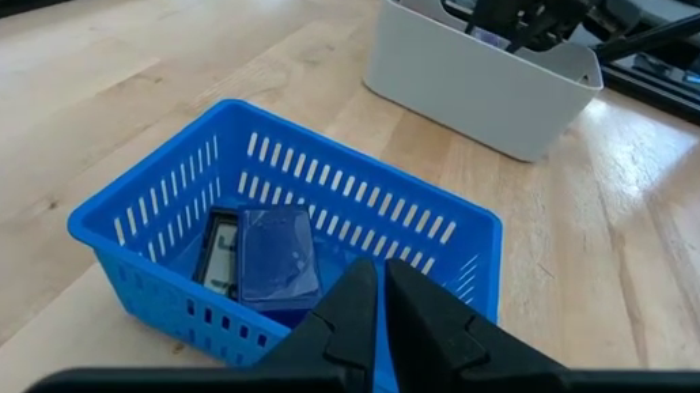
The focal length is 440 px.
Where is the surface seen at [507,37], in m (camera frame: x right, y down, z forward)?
(0.155, -0.157, 0.437)

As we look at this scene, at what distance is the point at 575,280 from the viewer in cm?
30.4

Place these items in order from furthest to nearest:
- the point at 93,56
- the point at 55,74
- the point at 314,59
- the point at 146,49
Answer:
1. the point at 314,59
2. the point at 146,49
3. the point at 93,56
4. the point at 55,74

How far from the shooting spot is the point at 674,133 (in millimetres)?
590

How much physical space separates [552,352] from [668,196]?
29.2cm

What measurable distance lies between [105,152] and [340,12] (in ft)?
1.27

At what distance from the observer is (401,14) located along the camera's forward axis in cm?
35.8

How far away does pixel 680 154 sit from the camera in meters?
0.54

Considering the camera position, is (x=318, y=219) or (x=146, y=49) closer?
(x=318, y=219)

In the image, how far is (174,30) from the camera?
399 millimetres

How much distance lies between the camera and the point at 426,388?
0.07 metres

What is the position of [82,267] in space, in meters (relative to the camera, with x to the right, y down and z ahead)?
(-0.127, 0.034, 0.204)

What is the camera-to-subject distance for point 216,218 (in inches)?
8.90

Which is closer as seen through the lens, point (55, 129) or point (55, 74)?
point (55, 129)

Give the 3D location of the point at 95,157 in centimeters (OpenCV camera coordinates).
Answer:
(-15.2, -2.3, 25.7)

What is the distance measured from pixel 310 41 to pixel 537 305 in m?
0.34

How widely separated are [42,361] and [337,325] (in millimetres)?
163

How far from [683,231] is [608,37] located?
0.19m

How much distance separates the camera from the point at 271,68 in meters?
0.40

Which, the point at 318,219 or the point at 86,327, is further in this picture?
the point at 318,219

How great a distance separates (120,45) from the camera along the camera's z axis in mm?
353

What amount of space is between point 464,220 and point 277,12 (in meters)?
0.38

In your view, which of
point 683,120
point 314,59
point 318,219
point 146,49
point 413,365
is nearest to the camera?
point 413,365
